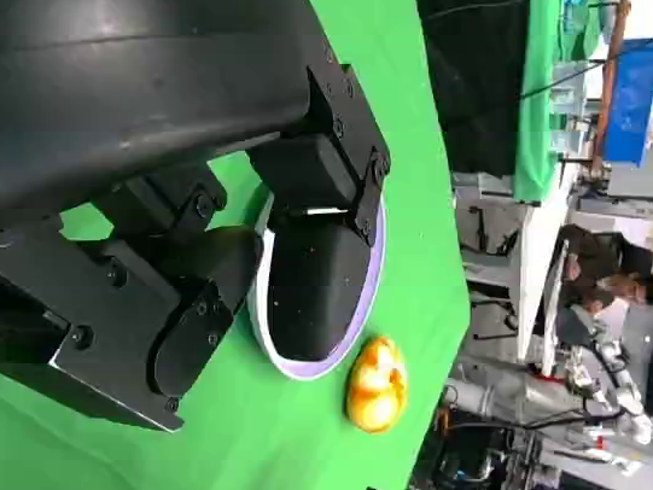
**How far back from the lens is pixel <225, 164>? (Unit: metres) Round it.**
0.3 m

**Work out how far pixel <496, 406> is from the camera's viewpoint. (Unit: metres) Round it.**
3.0 m

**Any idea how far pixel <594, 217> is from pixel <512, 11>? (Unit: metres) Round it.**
5.1 m

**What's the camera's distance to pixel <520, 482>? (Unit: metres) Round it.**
3.0 m

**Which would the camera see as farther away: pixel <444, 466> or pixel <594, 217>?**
pixel <594, 217>

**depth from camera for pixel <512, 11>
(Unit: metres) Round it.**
0.8 m

